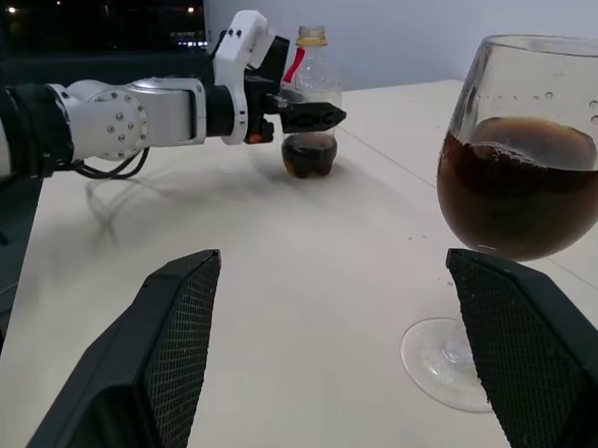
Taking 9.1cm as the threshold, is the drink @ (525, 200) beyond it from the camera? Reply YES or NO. YES
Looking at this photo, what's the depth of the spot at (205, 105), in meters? 0.386m or so.
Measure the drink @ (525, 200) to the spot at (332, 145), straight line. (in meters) About 0.323m, straight-line.
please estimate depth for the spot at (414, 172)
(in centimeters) Roughly 52.2cm from the viewpoint.
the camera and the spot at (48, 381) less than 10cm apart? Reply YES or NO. NO
